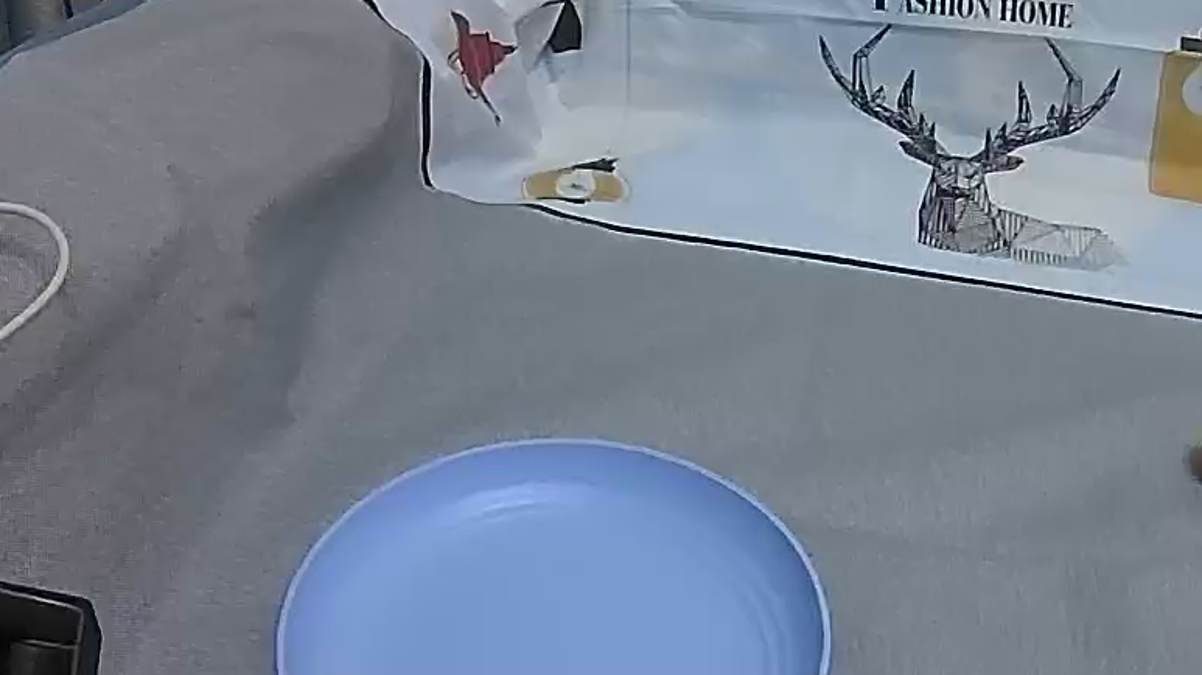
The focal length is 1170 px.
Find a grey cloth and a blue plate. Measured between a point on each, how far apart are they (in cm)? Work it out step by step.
Grey cloth: pixel (277, 325), depth ≈ 48.9 cm
Blue plate: pixel (596, 641), depth ≈ 41.2 cm
Difference in the image plane ≈ 20.0 cm
Depth difference = 48.9 - 41.2 = 7.7 cm
Straight-line distance = √(difference in the image plane² + depth difference²) = √(20.0² + 7.7²) = 21.4 cm
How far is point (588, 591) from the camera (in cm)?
43.1
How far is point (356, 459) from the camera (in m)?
0.49
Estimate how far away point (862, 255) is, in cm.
64.3
